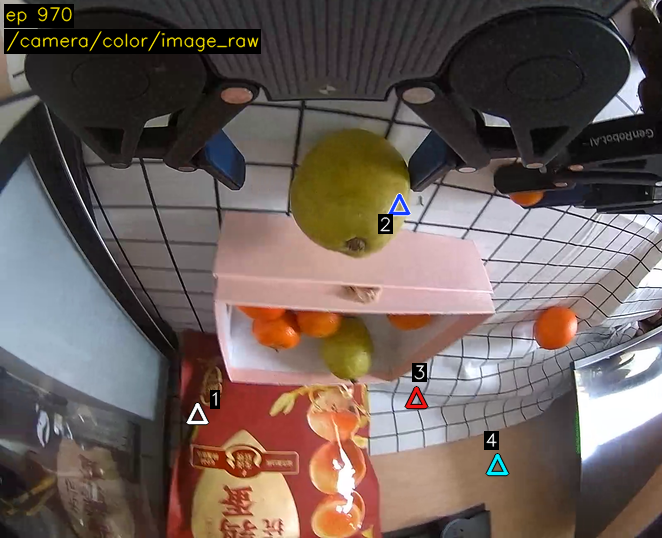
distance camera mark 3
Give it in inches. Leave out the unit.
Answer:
18.1
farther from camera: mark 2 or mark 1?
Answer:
mark 1
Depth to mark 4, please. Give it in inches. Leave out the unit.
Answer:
16.2
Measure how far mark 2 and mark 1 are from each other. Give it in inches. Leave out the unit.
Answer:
11.9
